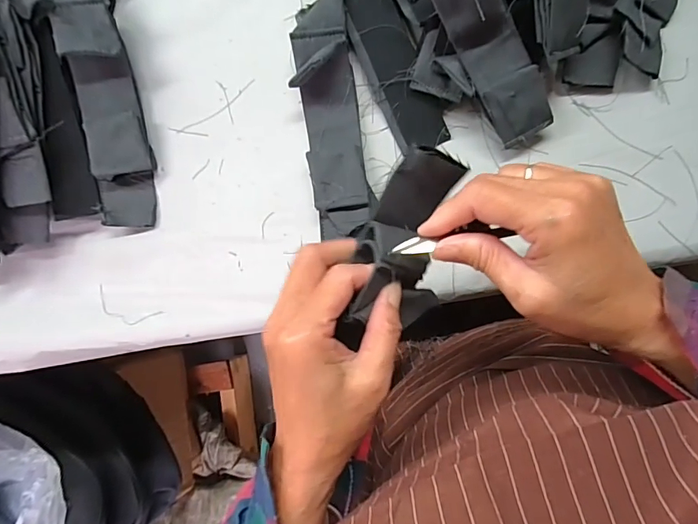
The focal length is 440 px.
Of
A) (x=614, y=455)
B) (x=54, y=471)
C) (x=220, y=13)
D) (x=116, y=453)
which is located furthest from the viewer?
(x=116, y=453)

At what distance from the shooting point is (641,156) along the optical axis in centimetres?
33.9

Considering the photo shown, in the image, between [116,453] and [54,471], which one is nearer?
[54,471]

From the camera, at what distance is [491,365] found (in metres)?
0.34

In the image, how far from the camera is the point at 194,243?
0.42 meters

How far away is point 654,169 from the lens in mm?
336

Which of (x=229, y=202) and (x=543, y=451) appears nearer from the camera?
(x=543, y=451)

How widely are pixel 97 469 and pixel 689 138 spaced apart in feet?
2.95

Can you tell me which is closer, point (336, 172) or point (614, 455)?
point (614, 455)

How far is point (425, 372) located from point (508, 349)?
0.263 feet

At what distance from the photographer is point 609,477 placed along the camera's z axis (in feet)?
0.58

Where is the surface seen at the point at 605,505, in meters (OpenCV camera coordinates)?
(0.106, 0.100, 0.174)

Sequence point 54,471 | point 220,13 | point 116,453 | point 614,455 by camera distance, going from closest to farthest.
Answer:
1. point 614,455
2. point 220,13
3. point 54,471
4. point 116,453

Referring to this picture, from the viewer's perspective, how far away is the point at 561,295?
0.20 metres

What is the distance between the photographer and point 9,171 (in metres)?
0.41

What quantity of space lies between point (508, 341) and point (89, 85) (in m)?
0.43

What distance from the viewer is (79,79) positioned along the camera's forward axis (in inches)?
16.57

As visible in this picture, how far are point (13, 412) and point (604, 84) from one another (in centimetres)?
93.2

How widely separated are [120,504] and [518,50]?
34.02 inches

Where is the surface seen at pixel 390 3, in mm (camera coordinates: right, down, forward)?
(37, -219, 366)

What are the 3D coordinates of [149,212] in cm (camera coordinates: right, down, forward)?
(-17.8, -4.6, 43.0)

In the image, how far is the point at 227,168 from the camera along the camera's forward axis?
42.0 centimetres

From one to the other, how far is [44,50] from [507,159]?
0.40 metres
